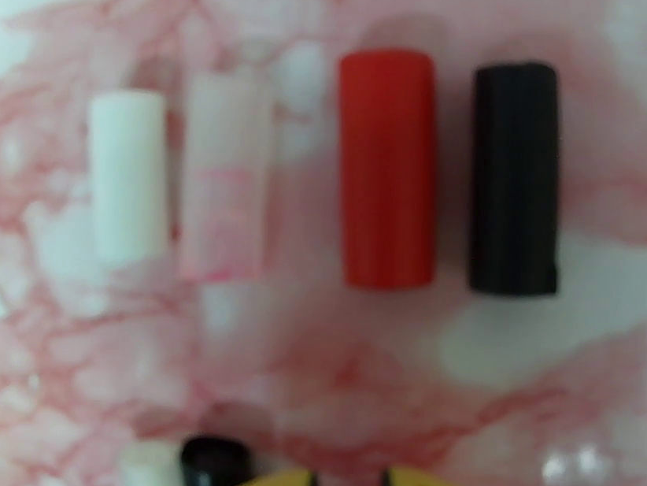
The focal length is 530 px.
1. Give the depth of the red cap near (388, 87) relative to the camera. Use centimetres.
Roughly 8.0 cm.
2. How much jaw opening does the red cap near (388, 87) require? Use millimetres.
Roughly 15 mm.
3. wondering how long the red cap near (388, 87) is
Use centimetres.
Roughly 3.8 cm.
